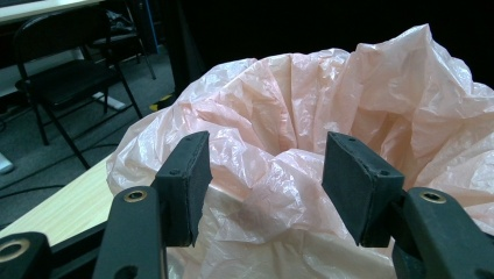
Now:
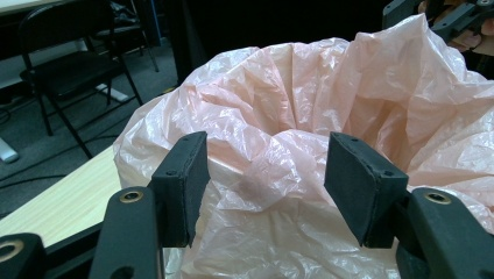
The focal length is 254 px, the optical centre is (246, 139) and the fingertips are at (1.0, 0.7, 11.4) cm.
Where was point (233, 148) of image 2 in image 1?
[232, 173]
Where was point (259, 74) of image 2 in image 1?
[257, 87]
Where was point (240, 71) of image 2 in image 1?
[238, 84]
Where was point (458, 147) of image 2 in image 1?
[470, 165]
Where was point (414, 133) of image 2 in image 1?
[419, 146]
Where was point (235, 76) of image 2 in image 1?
[233, 89]
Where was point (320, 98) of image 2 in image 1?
[321, 110]
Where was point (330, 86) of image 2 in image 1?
[331, 98]
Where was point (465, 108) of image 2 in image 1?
[473, 122]
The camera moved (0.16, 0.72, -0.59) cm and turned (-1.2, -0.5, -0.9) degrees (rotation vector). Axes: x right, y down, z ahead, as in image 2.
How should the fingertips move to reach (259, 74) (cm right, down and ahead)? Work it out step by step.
Match in image 1: (257, 87)
Lens distortion: small
With the camera's turn undone = (257, 87) rotated by (1.2, 0.5, 0.9) degrees = (260, 82)
Shift in y = 82 - 74 = 8 px, too small to triangulate
Estimated depth ~ 22.0 cm
Right of the camera = (x - centre x) * depth / focal length = (259 - 246) * 22.0 / 254 = 1.1 cm
Down from the camera = (y - centre y) * depth / focal length = (74 - 139) * 22.0 / 254 = -5.6 cm
Offset = (right, down, depth) - fingertips = (1.1, -5.6, 22.0) - (1.0, 0.7, 11.4) = (0.1, -6.3, 10.6) cm
Between the fingers? no
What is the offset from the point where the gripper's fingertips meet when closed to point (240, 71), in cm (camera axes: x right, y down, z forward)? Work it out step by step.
Match in image 1: (238, 84)
Lens distortion: small
With the camera's turn undone = (238, 84) rotated by (1.2, 0.5, 0.9) degrees = (241, 78)
Shift in y = 78 - 71 = 7 px, too small to triangulate
Estimated depth ~ 20.5 cm
Right of the camera = (x - centre x) * depth / focal length = (240 - 246) * 20.5 / 254 = -0.5 cm
Down from the camera = (y - centre y) * depth / focal length = (71 - 139) * 20.5 / 254 = -5.5 cm
Offset = (right, down, depth) - fingertips = (-0.5, -5.5, 20.5) - (1.0, 0.7, 11.4) = (-1.5, -6.2, 9.1) cm
Between the fingers? no
